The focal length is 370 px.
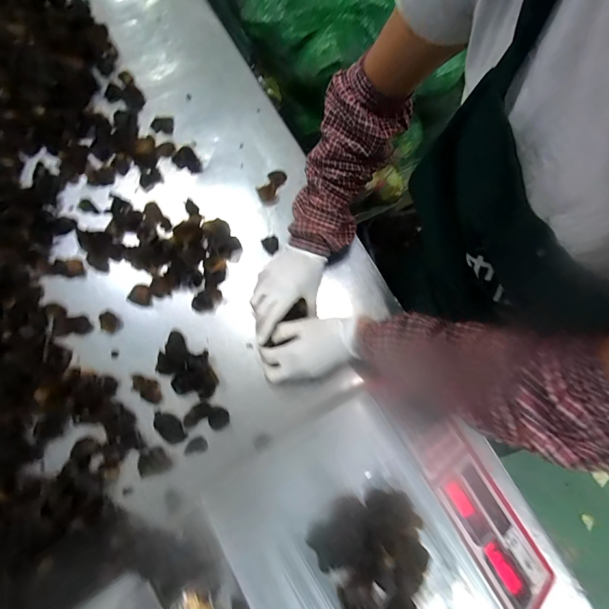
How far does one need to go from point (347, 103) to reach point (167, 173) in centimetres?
33.5

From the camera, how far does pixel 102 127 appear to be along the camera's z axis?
657 millimetres

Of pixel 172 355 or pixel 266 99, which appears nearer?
pixel 172 355

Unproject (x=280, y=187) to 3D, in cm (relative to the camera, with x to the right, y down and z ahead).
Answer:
(-4.0, -19.4, 61.4)

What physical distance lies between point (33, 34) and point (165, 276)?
0.600 m

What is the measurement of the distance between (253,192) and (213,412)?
350 mm

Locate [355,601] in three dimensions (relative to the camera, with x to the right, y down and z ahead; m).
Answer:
(0.050, 0.291, 0.363)

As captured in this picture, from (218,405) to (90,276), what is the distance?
0.288 meters

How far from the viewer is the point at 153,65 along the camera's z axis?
0.724m

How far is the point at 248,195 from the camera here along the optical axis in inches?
23.97

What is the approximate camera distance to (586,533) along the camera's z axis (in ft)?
3.989

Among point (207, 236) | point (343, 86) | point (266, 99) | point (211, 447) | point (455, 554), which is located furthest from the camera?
point (266, 99)

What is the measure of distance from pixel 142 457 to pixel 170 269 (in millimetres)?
266

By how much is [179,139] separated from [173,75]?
0.156 meters

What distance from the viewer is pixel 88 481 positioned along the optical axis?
1.576 ft

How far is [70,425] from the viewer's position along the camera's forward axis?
20.35 inches

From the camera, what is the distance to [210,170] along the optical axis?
0.620 metres

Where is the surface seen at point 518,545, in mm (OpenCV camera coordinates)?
(253, 284, 437)

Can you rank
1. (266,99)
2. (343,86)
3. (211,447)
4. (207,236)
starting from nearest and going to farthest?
(343,86), (211,447), (207,236), (266,99)

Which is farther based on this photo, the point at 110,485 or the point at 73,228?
the point at 73,228

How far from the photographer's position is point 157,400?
0.513m

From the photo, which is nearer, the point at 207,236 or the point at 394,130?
the point at 394,130

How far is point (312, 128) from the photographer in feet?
2.696
